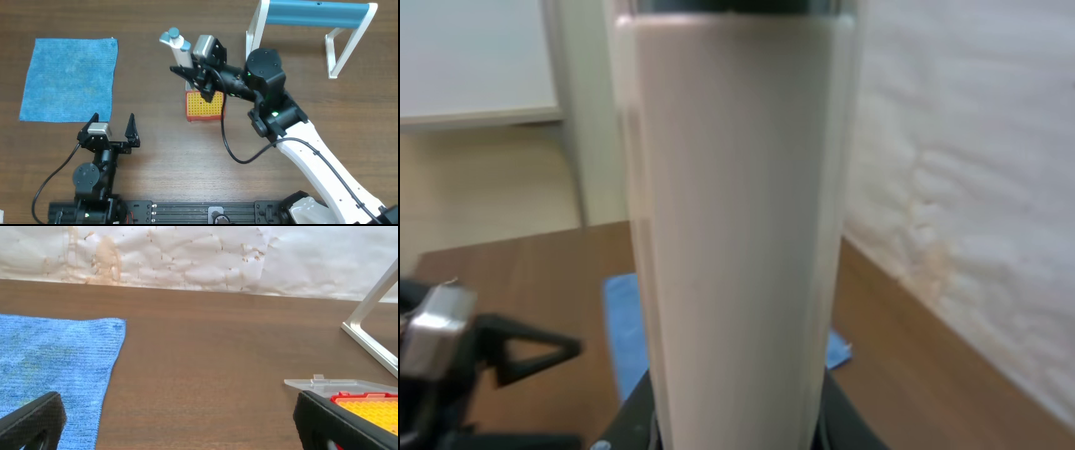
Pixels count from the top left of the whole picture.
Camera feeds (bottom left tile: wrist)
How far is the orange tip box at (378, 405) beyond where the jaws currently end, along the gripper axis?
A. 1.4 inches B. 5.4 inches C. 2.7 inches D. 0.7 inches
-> B.
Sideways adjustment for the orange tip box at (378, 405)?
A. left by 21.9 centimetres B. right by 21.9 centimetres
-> B.
